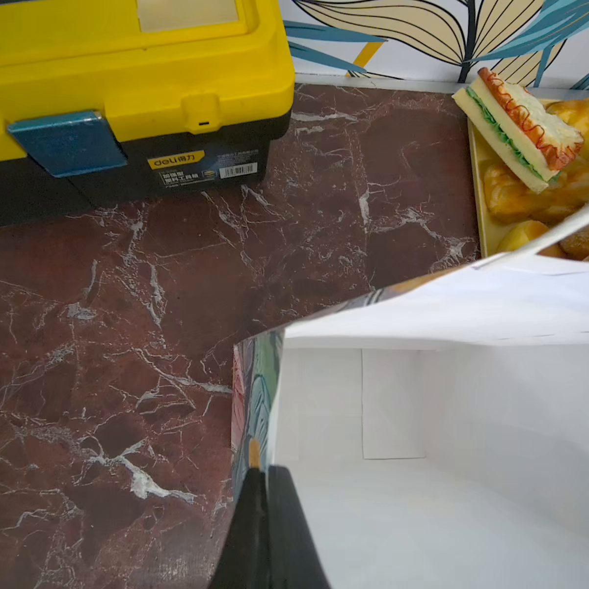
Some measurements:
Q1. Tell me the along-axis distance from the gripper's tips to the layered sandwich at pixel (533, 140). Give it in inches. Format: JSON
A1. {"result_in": 12.9}

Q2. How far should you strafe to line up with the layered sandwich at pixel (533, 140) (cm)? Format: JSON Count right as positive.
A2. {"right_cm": 29.1}

